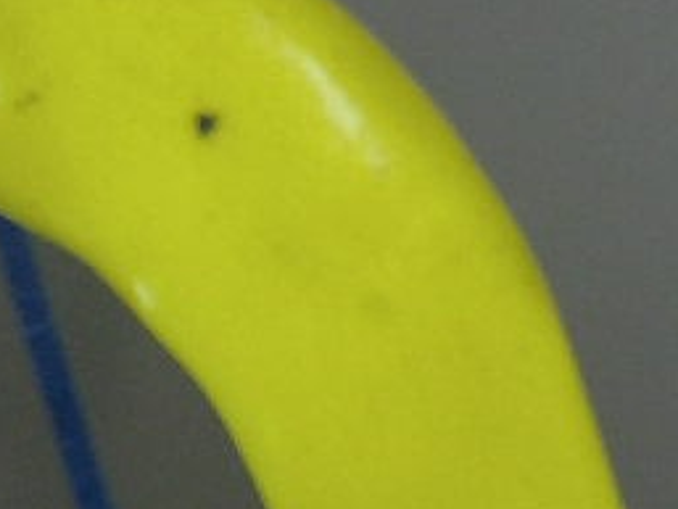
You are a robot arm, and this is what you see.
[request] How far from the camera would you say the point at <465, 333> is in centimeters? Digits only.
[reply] 11.6
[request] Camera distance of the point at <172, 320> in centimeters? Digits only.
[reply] 12.1
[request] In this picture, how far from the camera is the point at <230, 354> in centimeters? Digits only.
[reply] 12.0
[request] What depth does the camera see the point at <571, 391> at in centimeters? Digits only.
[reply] 12.1
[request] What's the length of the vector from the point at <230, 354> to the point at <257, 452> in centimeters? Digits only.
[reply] 1.1
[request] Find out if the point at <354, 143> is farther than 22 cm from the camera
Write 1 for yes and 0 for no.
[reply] 0
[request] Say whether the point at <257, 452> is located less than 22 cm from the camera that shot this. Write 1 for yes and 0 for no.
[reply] 1
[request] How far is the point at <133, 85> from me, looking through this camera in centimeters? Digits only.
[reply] 11.5
